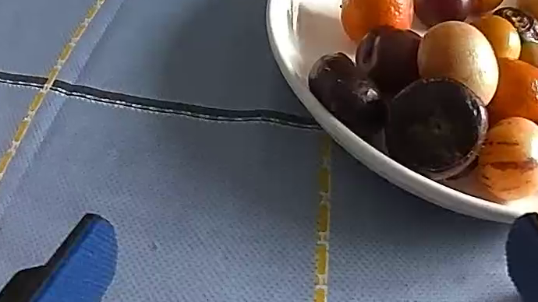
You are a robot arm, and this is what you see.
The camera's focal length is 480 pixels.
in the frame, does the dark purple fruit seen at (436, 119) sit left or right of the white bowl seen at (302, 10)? right
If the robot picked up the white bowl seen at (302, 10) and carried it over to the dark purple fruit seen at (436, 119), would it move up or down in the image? down
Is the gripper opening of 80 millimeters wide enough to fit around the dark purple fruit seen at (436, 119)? yes
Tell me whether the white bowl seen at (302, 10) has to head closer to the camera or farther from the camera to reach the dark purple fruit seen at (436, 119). closer
